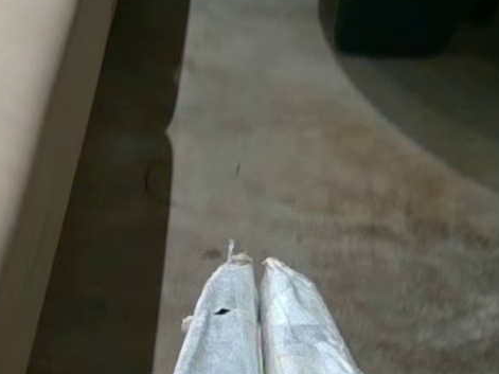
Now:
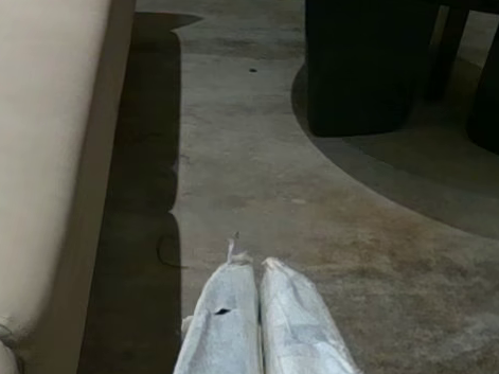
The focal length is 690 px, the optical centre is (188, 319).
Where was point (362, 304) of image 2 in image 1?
[368, 270]
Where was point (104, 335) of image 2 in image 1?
[74, 279]
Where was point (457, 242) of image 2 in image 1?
[482, 204]
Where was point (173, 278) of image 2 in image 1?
[160, 216]
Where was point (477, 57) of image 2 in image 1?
out of view
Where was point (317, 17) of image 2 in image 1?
out of view
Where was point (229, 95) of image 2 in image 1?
out of view
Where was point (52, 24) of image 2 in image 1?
out of view
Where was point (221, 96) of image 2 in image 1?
out of view
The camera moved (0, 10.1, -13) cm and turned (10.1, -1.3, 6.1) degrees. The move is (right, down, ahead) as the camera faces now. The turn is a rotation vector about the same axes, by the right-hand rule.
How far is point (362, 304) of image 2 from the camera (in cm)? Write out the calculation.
In image 1: (368, 270)
Lens distortion: small
Without the rotation = (368, 270) rotated by (-10.1, 1.3, -6.1) degrees = (385, 372)
Disparity in y = 372 - 304 = 68 px
Pixels from centre = 372 - 319 = 53 px
Depth = (focal length * move down - pixels from centre * move ahead) / disparity = (690 * 10.1 - 53 * (-13)) / 68 = (6969 - (-689)) / 68 = 7658 / 68 = 112.6 cm
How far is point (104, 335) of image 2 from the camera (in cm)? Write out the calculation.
In image 1: (74, 279)
Lens distortion: small
Without the rotation = (74, 279) rotated by (-10.1, 1.3, -6.1) degrees = (92, 412)
Disparity in y = 412 - 335 = 77 px
Pixels from centre = 412 - 319 = 93 px
Depth = (focal length * move down - pixels from centre * move ahead) / disparity = (690 * 10.1 - 93 * (-13)) / 77 = (6969 - (-1209)) / 77 = 8178 / 77 = 106.2 cm
